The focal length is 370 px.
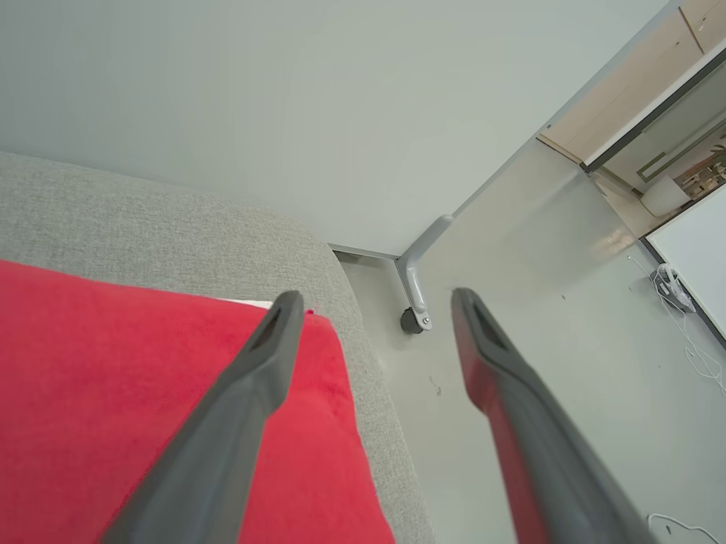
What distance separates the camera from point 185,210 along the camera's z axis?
291mm

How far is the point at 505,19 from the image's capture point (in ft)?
1.579

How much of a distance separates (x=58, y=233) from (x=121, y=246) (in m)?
0.034

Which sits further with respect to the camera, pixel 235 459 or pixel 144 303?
pixel 144 303

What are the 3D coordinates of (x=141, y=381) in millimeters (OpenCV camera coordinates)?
(-96, 48, 160)

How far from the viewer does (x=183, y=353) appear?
17.8 centimetres

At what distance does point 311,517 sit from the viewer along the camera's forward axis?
174 mm

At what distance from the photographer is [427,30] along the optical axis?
0.458 metres

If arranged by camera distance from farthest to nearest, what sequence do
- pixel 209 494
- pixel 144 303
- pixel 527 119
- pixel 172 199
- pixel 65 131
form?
pixel 527 119
pixel 65 131
pixel 172 199
pixel 144 303
pixel 209 494

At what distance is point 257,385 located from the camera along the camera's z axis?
7.7 centimetres

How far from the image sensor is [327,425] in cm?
20.8

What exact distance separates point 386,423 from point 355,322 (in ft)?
0.286

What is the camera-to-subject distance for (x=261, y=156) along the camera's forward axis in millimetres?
558

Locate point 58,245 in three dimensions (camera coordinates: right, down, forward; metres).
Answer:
(-0.179, -0.015, 0.214)

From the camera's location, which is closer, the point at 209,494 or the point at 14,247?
the point at 209,494

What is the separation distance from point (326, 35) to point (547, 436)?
484 millimetres

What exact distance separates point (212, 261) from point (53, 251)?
0.308 ft
